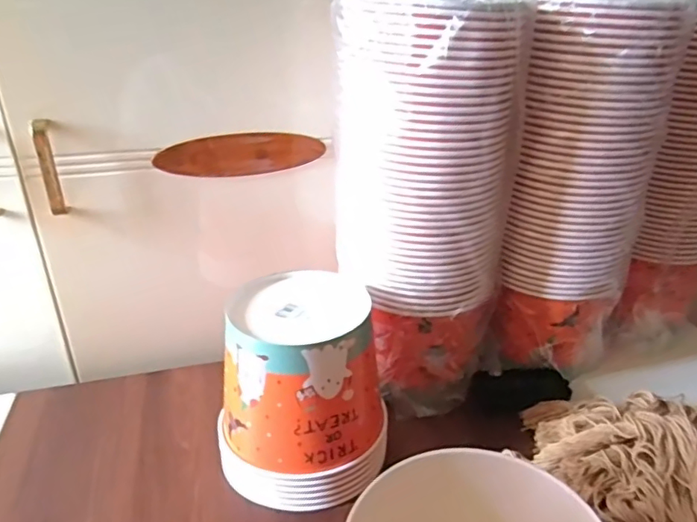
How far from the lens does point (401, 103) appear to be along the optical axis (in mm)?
475

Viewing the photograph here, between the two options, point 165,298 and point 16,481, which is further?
point 165,298

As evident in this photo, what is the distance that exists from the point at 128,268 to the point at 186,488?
268 mm

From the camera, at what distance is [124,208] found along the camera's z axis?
0.650m

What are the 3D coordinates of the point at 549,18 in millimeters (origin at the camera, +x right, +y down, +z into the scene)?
(182, -220, 490)

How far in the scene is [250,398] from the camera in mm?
491

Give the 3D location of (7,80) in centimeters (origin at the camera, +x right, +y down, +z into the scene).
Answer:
(-33.7, -17.9, 57.4)

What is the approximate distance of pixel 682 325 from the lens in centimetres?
73.7

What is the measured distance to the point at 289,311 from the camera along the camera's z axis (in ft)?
1.713

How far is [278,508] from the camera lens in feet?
1.712

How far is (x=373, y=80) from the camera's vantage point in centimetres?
49.2

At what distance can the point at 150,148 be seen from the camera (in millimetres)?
662

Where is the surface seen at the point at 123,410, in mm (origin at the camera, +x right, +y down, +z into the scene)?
(-255, 171, 653)

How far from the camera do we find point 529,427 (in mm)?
606

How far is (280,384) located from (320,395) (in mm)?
35

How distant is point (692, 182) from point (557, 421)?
1.102 ft

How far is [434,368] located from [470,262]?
135 millimetres

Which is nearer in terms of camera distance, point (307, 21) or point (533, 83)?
point (533, 83)

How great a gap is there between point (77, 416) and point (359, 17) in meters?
0.527

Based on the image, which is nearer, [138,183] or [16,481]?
[16,481]

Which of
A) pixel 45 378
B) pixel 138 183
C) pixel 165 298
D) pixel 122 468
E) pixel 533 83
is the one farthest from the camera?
pixel 45 378

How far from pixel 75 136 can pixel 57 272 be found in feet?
0.522

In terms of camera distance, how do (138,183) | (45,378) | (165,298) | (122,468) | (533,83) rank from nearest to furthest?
(533,83) → (122,468) → (138,183) → (165,298) → (45,378)
